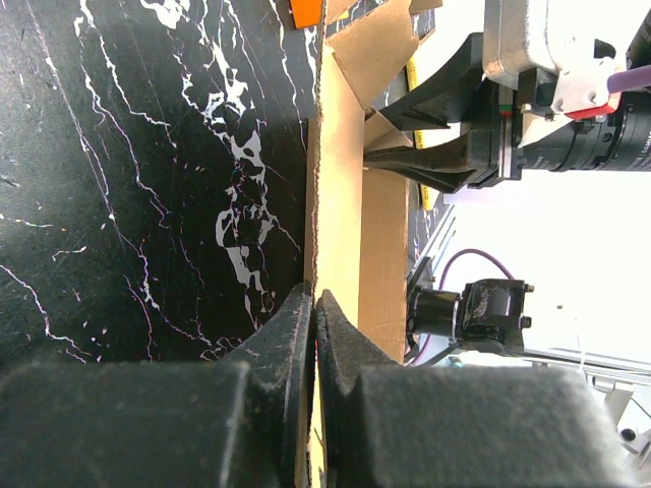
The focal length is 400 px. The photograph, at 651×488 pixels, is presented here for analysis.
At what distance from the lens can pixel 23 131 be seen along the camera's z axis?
13.5 cm

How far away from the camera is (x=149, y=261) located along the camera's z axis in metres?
0.183

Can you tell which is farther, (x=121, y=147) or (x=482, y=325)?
(x=482, y=325)

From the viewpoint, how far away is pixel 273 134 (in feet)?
0.851

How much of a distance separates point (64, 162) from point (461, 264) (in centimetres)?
77.7

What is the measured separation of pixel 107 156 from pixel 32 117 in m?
0.029

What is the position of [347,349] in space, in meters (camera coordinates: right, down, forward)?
(0.006, 0.022, 0.087)

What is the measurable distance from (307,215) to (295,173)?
0.106ft

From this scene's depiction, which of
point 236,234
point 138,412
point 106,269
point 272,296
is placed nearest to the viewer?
point 138,412

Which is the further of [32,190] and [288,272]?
[288,272]

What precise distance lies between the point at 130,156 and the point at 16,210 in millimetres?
50

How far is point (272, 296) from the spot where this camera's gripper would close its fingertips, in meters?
0.124

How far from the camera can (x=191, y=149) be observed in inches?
7.90

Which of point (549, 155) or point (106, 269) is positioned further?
point (549, 155)

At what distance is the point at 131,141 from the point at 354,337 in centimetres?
13.5

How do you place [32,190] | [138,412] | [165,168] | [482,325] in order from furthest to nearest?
[482,325]
[165,168]
[32,190]
[138,412]

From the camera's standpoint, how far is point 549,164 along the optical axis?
253mm

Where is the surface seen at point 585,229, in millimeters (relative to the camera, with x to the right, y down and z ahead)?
(462, -30, 683)

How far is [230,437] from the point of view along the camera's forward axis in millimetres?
32

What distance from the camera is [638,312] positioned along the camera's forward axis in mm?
706

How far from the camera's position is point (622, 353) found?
2.472ft

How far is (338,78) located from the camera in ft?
0.714

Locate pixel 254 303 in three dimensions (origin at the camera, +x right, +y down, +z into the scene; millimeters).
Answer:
(-40, 36, 254)

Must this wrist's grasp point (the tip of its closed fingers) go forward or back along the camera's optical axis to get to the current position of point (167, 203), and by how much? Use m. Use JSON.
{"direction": "forward", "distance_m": 0.040}

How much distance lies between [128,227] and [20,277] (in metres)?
0.045

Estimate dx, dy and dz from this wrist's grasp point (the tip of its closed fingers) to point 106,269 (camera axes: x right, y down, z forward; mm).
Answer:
(-86, -9, 15)

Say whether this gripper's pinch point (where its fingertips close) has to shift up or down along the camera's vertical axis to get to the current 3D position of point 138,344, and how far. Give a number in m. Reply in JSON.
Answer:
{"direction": "down", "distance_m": 0.026}
